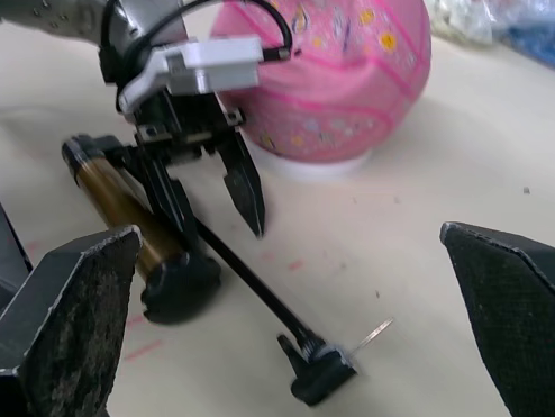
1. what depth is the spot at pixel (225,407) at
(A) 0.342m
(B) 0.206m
(B)
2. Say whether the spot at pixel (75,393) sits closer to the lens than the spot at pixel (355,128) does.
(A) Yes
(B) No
(A)
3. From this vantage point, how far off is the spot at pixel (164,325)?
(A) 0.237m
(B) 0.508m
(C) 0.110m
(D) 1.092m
(A)
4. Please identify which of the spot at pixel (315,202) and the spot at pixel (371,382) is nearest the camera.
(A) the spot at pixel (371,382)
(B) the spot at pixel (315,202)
(A)
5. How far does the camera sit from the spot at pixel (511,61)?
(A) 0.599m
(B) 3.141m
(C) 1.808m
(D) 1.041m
(A)
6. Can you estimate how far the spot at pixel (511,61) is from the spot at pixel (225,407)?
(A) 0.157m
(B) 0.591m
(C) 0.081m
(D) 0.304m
(B)
